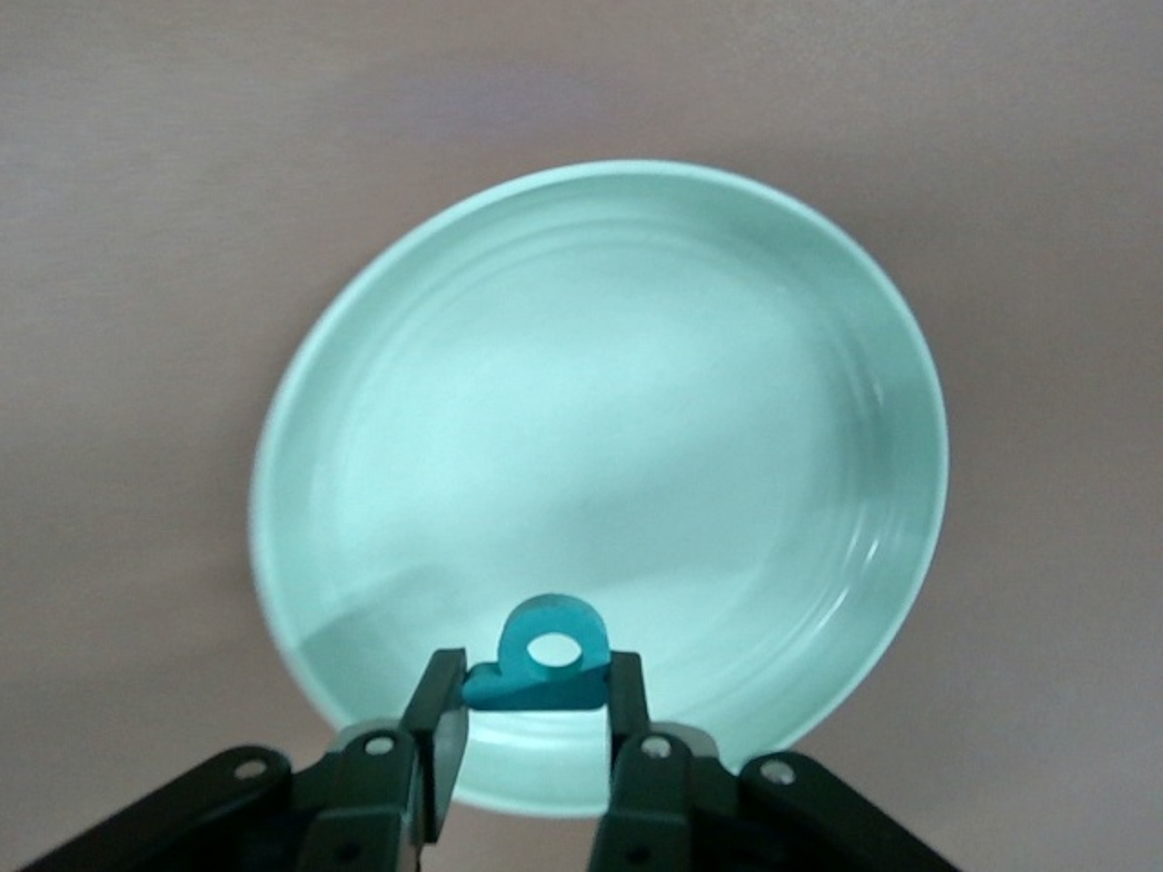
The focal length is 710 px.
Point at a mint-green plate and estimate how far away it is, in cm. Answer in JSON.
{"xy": [624, 386], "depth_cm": 20.9}
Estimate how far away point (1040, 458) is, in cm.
25.0
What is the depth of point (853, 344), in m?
0.209
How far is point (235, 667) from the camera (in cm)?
22.1
